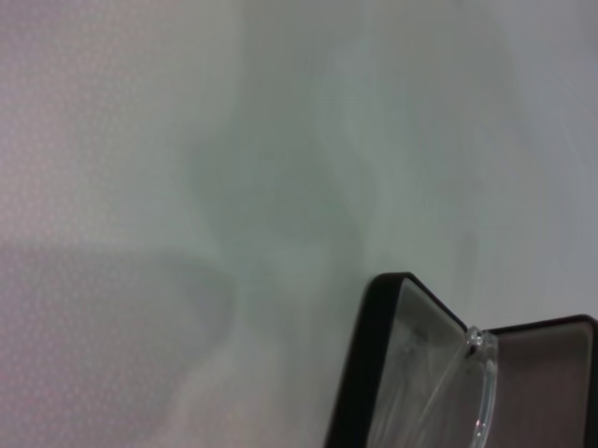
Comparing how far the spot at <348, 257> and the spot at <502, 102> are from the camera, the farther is the spot at <502, 102>.
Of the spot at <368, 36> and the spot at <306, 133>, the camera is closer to the spot at <306, 133>.
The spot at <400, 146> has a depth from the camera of twenty-four centimetres.
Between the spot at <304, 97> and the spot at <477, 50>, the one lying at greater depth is the spot at <477, 50>.
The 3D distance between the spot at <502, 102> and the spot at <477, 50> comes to four centimetres.
